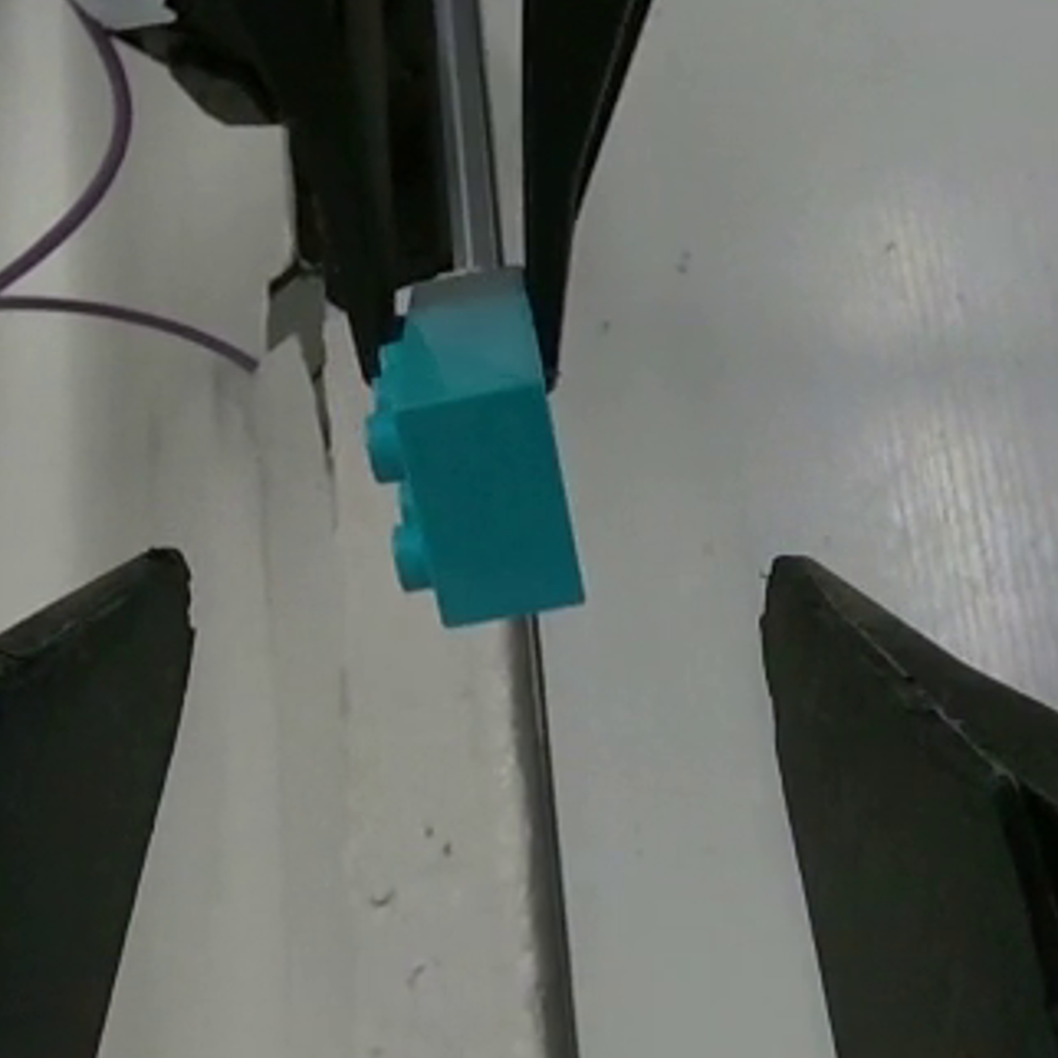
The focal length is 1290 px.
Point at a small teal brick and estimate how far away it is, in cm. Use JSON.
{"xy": [461, 428], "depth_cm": 15.9}
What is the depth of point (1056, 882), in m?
0.07
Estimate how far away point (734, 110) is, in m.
0.51
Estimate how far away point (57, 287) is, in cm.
78.2
